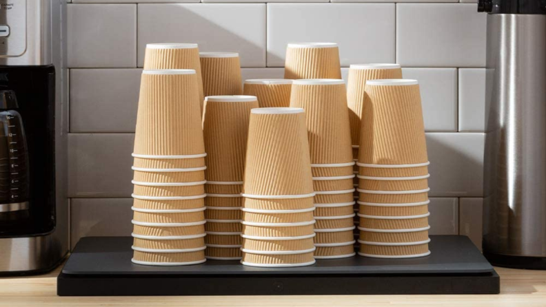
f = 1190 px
**Estimate the tall cup stack at 168,171's real width, not how big it looks in the image.
A. 0.36 metres B. 0.09 metres C. 0.18 metres D. 0.04 metres**
B.

**How much length does the paper coffee cup at 226,135 have?
A. 0.52 metres B. 0.11 metres C. 0.31 metres D. 0.18 metres**
B.

**The tall cup stack at 168,171 length?
A. 0.50 metres B. 0.24 metres C. 0.06 metres D. 0.12 metres**
B.

**Hey, how wide's the upside-down paper cup at 278,155?
A. 0.04 metres B. 0.08 metres**
B.

